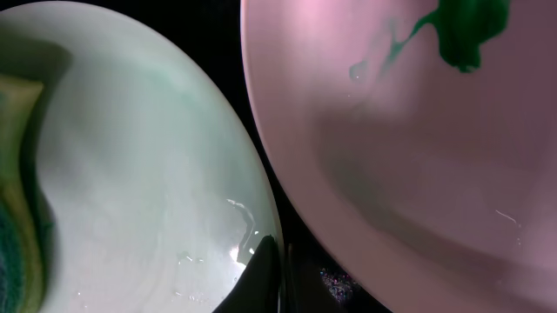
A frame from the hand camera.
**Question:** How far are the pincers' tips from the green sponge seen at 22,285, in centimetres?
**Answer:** 11.8 cm

